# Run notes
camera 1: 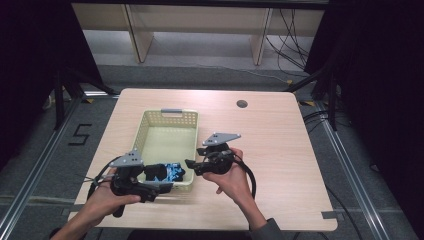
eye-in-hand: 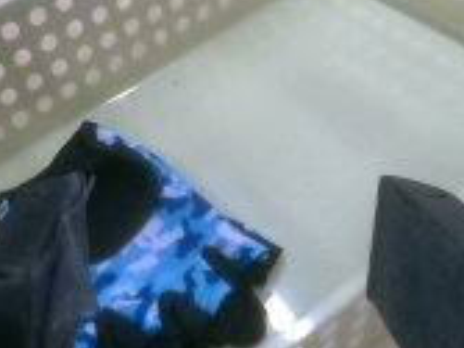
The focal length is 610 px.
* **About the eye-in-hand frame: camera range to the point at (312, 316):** 16 centimetres
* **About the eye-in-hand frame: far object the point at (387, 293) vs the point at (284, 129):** The point at (284, 129)
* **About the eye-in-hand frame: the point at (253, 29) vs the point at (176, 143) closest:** The point at (176, 143)
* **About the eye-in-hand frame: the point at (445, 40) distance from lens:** 34 centimetres
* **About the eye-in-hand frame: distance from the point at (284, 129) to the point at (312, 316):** 16 centimetres
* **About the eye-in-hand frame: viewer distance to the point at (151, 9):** 32 centimetres
